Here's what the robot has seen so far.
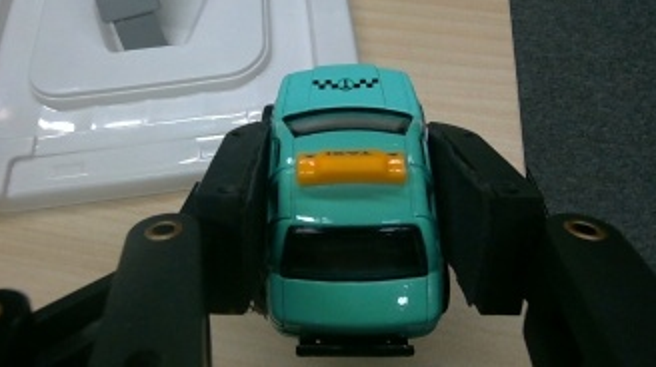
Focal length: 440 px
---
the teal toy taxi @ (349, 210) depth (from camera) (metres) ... 0.08
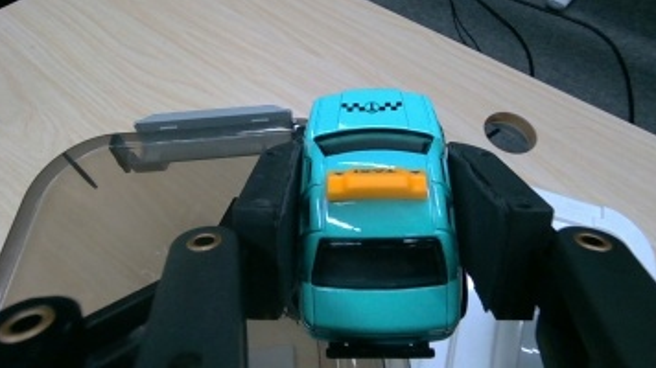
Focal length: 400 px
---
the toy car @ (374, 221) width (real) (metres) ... 0.03
